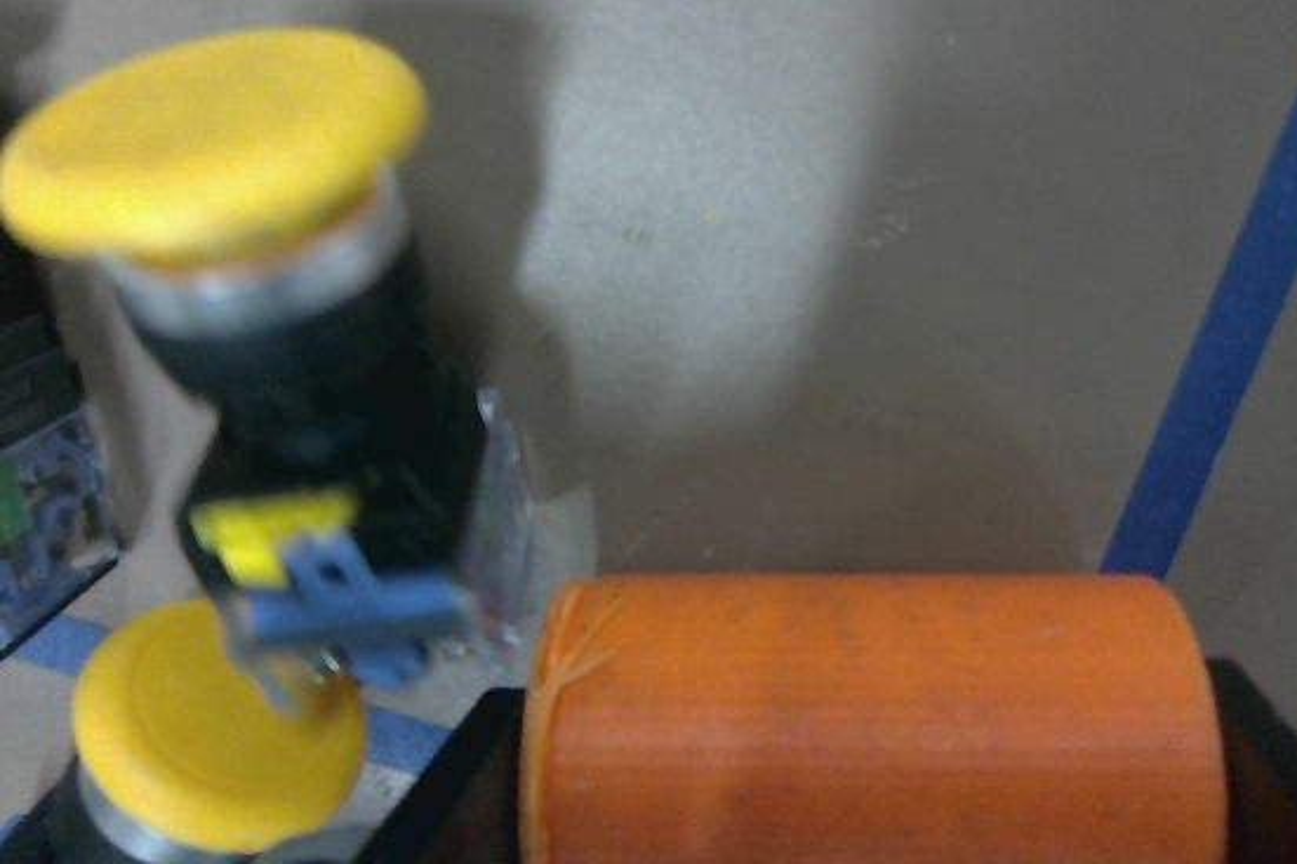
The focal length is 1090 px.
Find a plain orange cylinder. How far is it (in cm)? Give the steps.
Position in the image: (719, 721)
Edges: (526, 720), (1215, 720)
Size in the image = 1215 - 526 = 689 px
Physical size ≈ 7.1 cm
Distance = focal length × physical size / size in the image = 1090 × 7.1 / 689 = 11.2 cm
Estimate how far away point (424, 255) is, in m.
0.154
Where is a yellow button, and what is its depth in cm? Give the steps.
Position in the image: (184, 747)
Edges: (89, 665), (339, 806)
Size in the image = √((339 - 89)² + (806 - 665)²) = 287 px
Physical size ≈ 3.8 cm
Distance = focal length × physical size / size in the image = 1090 × 3.8 / 287 = 14.4 cm
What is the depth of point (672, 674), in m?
0.113
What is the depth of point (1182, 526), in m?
0.162
